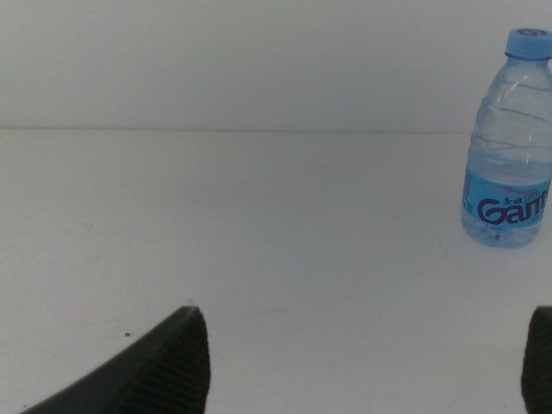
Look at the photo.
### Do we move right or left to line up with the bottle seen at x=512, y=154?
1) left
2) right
2

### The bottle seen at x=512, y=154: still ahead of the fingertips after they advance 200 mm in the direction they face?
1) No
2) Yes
2

